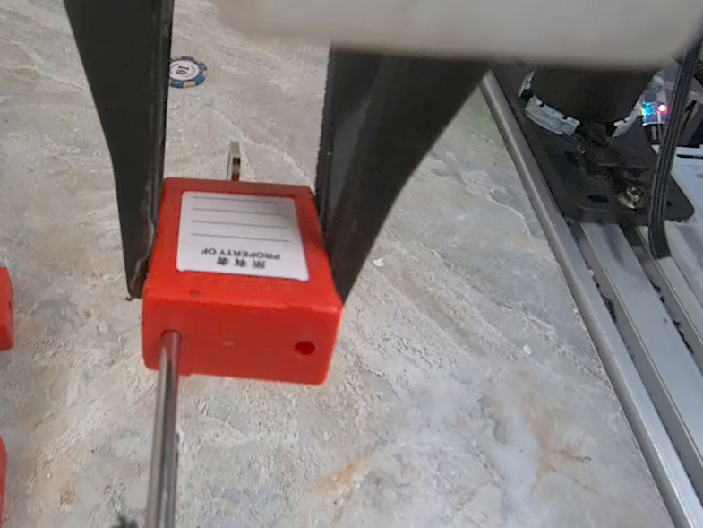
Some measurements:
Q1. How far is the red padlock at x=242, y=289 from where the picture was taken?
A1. roughly 114 millimetres

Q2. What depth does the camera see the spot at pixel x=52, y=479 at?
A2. roughly 254 millimetres

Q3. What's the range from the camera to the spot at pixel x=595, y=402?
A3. roughly 360 millimetres

